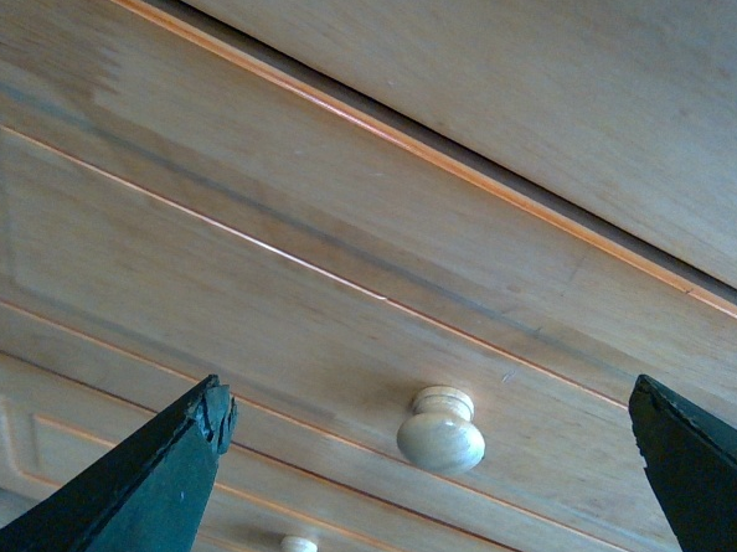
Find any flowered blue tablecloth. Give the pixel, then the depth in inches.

Not visible

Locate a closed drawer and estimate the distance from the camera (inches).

(230,258), 5.2 in

